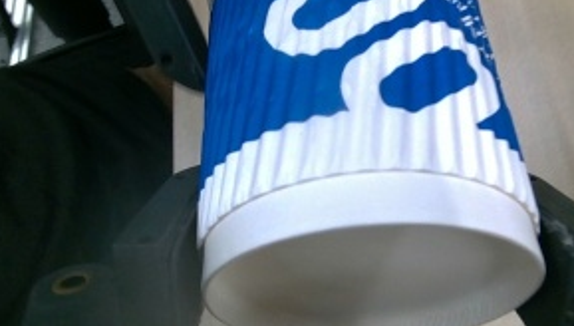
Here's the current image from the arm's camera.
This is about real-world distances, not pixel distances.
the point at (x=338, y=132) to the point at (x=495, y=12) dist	149 millimeters
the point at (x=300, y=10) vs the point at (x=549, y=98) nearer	The point at (x=300, y=10)
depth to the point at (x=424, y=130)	60 millimeters
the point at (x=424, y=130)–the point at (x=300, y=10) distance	28 millimeters
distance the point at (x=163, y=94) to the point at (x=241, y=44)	230 millimeters
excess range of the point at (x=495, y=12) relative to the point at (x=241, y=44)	99 millimeters
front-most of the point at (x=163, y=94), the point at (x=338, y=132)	The point at (x=338, y=132)
